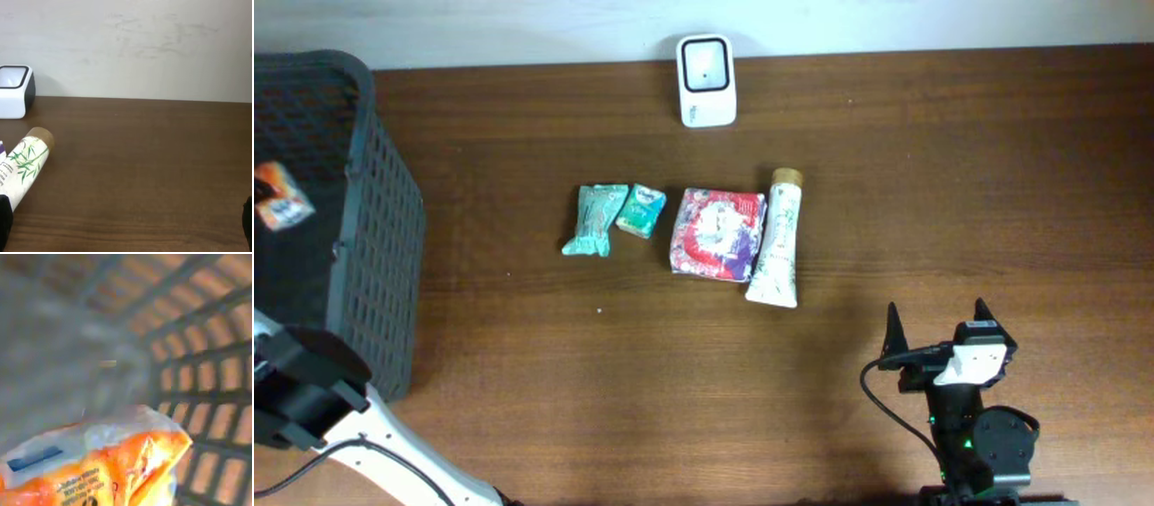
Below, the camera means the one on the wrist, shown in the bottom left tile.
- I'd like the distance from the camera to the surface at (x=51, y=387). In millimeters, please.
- about 281 mm
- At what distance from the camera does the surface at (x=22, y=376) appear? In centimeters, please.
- about 27.2 cm
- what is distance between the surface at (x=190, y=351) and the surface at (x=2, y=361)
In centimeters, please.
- about 13.6 cm
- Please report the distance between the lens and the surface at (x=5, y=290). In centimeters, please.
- about 26.5 cm
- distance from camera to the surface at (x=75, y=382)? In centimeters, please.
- about 28.8 cm
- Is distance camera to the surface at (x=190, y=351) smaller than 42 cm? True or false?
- true
